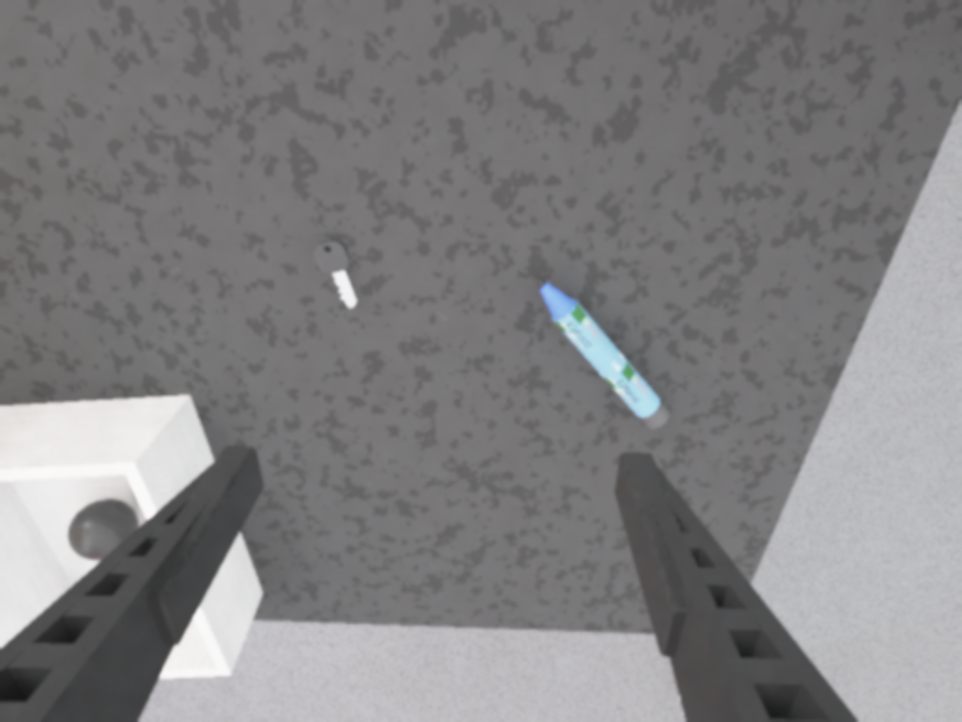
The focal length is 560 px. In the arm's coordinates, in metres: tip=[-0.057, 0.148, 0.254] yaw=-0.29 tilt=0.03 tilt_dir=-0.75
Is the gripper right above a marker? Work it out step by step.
Marker: at (604, 356)
Where the gripper would land: (461, 204)
Gap right in the image ≈ 0.086 m
Gap up in the image ≈ -0.087 m
Image right, in the arm's axes = (cos(yaw), sin(yaw)) = (cos(-0.29), sin(-0.29)) = (0.958, -0.286)
Image up, in the arm's axes = (-sin(yaw), cos(yaw)) = (0.286, 0.958)
Move = gap right * image right + gap up * image up = 0.086 * (0.958, -0.286) + (-0.087) * (0.286, 0.958) = (0.058, -0.108) m
Target = tip + move = (-0.057, 0.148) + (0.058, -0.108) = (0.001, 0.040) m
Distance to move = sqrt(0.058^2 + (-0.108)^2) = 0.123 m
Lined up (within 0.02 m)? 0.123 >= 0.02, so no
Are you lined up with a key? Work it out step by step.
Key: at (337, 267)
Where the gripper would land: (461, 204)
Gap right in the image ≈ -0.074 m
Gap up in the image ≈ -0.036 m
Image right, in the arm's axes = (cos(yaw), sin(yaw)) = (cos(-0.29), sin(-0.29)) = (0.958, -0.286)
Image up, in the arm's axes = (-sin(yaw), cos(yaw)) = (0.286, 0.958)
Move = gap right * image right + gap up * image up = -0.074 * (0.958, -0.286) + (-0.036) * (0.286, 0.958) = (-0.081, -0.013) m
Target = tip + move = (-0.057, 0.148) + (-0.081, -0.013) = (-0.138, 0.135) m
Distance to move = sqrt((-0.081)^2 + (-0.013)^2) = 0.082 m
Lined up (within 0.02 m)? 0.082 >= 0.02, so no
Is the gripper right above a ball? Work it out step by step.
Ball: at (100, 527)
Where the gripper would land: (461, 204)
Gap right in the image ≈ -0.249 m
Gap up in the image ≈ -0.209 m
Image right, in the arm's axes = (cos(yaw), sin(yaw)) = (cos(-0.29), sin(-0.29)) = (0.958, -0.286)
Image up, in the arm's axes = (-sin(yaw), cos(yaw)) = (0.286, 0.958)
Move = gap right * image right + gap up * image up = -0.249 * (0.958, -0.286) + (-0.209) * (0.286, 0.958) = (-0.298, -0.129) m
Target = tip + move = (-0.057, 0.148) + (-0.298, -0.129) = (-0.355, 0.019) m
Distance to move = sqrt((-0.298)^2 + (-0.129)^2) = 0.325 m
Lined up (within 0.02 m)? 0.325 >= 0.02, so no
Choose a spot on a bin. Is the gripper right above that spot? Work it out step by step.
Bin: at (46, 506)
Where the gripper would land: (461, 204)
Gap right in the image ≈ -0.312 m
Gap up in the image ≈ -0.223 m
Image right, in the arm's axes = (cos(yaw), sin(yaw)) = (cos(-0.29), sin(-0.29)) = (0.958, -0.286)
Image up, in the arm's axes = (-sin(yaw), cos(yaw)) = (0.286, 0.958)
Move = gap right * image right + gap up * image up = -0.312 * (0.958, -0.286) + (-0.223) * (0.286, 0.958) = (-0.363, -0.124) m
Target = tip + move = (-0.057, 0.148) + (-0.363, -0.124) = (-0.420, 0.024) m
Distance to move = sqrt((-0.363)^2 + (-0.124)^2) = 0.384 m
Lined up (within 0.02 m)? 0.384 >= 0.02, so no
